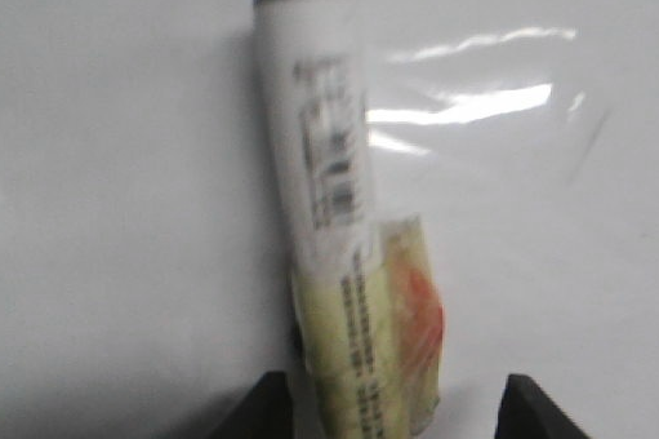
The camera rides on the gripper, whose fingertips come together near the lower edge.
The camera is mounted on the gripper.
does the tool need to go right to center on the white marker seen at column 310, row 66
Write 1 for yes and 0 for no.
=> 0
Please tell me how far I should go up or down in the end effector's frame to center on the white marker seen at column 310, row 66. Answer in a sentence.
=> Viewed through the wrist-mounted camera, the white marker seen at column 310, row 66 is displaced vertically from the gripper's boresight by 6.3 cm up.
